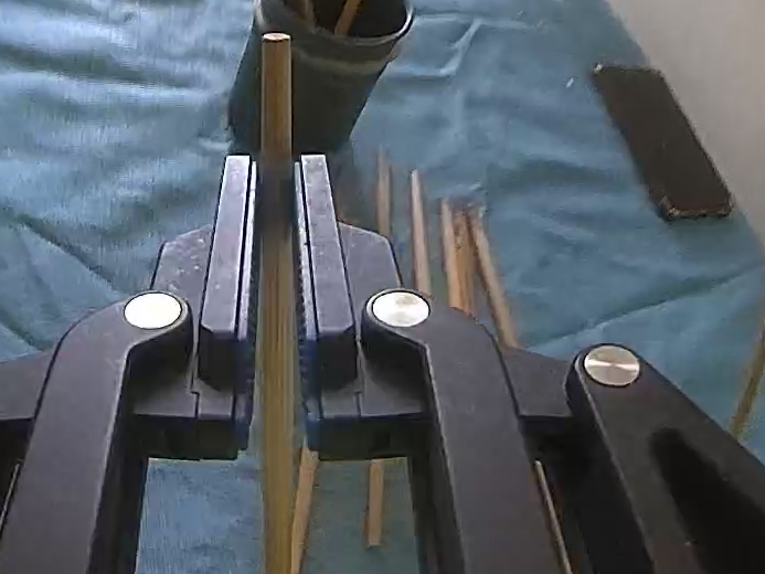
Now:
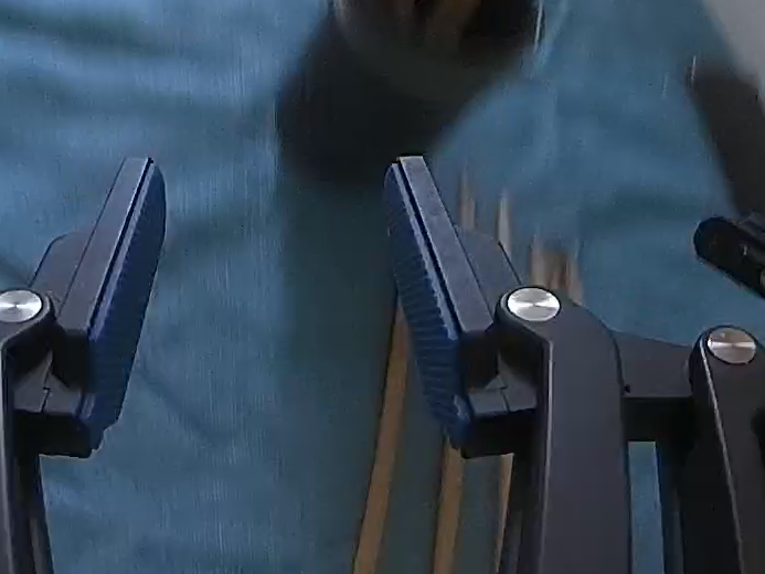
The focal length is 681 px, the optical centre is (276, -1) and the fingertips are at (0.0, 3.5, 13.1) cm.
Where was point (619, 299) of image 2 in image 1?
[526, 249]
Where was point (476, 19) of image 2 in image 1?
[357, 19]
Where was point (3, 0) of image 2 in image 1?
[18, 42]
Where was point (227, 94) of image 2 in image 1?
[191, 101]
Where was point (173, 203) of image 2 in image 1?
[154, 179]
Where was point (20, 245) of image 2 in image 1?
[42, 210]
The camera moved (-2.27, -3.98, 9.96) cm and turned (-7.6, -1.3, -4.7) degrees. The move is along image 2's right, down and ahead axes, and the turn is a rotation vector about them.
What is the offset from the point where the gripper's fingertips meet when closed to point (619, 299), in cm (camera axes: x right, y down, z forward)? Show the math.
In image 1: (526, 249)
Lens distortion: too large to triangulate
Depth by eye ≈ 28.2 cm
Right of the camera ≈ 17.0 cm
Down from the camera ≈ 14.8 cm
From the fingertips = (right, down, depth) - fingertips = (17.0, 14.8, 28.2) - (0.0, 3.5, 13.1) = (17.0, 11.3, 15.1) cm
Is that point where the fingertips would close? no
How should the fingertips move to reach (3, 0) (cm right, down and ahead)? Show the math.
In image 1: (18, 42)
Lens distortion: large, but it mostly cancels out here
Without the rotation = (18, 42) rotated by (7.6, 1.3, 4.7) degrees = (36, -69)
Disparity in y = -69 - 0 = -69 px
Pixels from centre = -69 - (-1) = -68 px
Depth = (focal length · move down - pixels from centre · move ahead) / disparity = (681 · (-3.98) - (-68) · 9.96) / (-69) = (-2710.38 - (-677.28)) / (-69) = -2033.1 / (-69) = 29.5 cm
Right of the camera ≈ -12.5 cm
Down from the camera ≈ 0.0 cm
From the fingertips = (right, down, depth) - fingertips = (-12.5, 0.0, 29.5) - (0.0, 3.5, 13.1) = (-12.5, -3.5, 16.4) cm
Is that point where the fingertips would close? no
